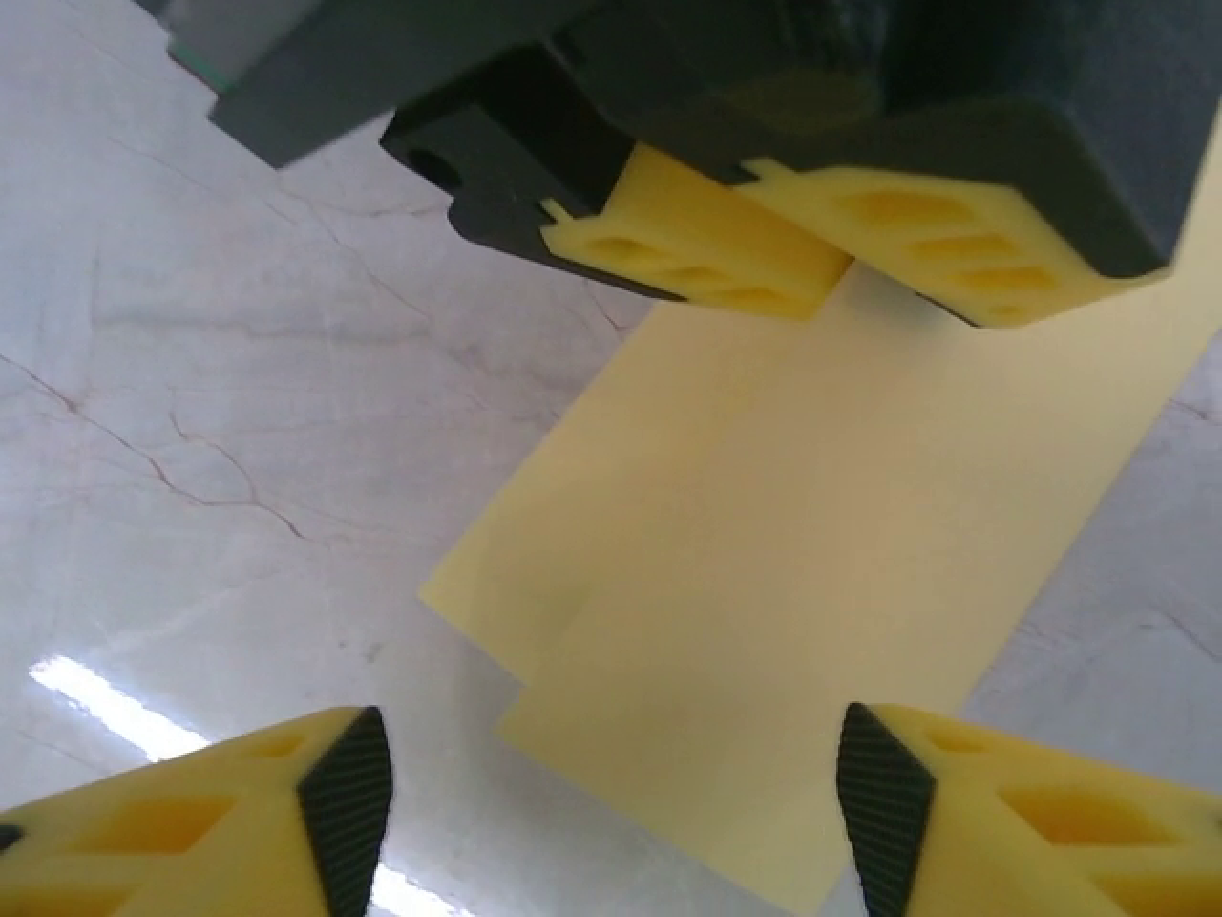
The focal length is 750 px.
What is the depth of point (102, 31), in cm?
15.8
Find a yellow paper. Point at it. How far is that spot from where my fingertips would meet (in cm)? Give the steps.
Where the fingertips would meet: at (614, 744), depth ≈ 9.3 cm
Yellow paper: at (875, 524), depth ≈ 15.5 cm
Forward = object depth − fingertip depth = 15.5 − 9.3 = 6.2 cm
Right of the fingertips ≈ 5.5 cm
Down from the fingertips ≈ -2.2 cm
Total distance = √(forward² + right² + down²) = √(6.2² + 5.5² + (-2.2)²) = 8.6 cm
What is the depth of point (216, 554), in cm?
14.4
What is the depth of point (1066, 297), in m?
0.078
